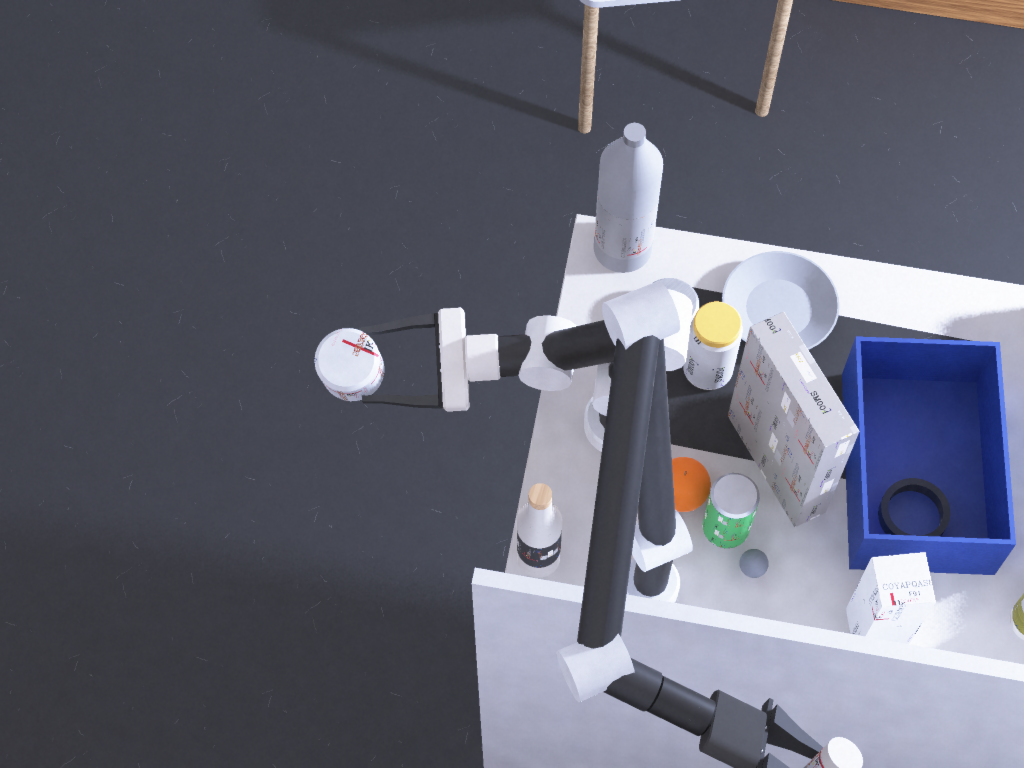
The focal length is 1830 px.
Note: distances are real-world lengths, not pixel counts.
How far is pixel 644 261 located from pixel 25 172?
1.659 metres

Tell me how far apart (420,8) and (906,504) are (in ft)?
6.248

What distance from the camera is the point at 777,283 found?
271.5 centimetres

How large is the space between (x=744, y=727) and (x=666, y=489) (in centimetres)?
34.0

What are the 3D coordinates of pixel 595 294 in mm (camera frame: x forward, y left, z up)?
(2712, -124, 133)

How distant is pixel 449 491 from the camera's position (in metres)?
3.509

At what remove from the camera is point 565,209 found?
3781 millimetres

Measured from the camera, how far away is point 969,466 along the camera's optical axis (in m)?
2.587

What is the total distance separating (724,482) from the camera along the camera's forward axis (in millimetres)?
2449

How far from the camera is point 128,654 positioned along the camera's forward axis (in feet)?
11.055

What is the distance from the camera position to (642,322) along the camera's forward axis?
6.486 feet

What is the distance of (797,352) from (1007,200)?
161.2 centimetres

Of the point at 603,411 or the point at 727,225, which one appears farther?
the point at 727,225

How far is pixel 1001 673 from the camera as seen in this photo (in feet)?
6.875

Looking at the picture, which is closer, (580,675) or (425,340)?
(580,675)

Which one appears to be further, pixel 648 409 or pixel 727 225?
pixel 727 225

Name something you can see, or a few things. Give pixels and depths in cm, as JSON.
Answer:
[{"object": "jar", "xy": [349, 364], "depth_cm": 251.7}]

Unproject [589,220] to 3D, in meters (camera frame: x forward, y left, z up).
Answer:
(2.768, -0.117, 0.248)
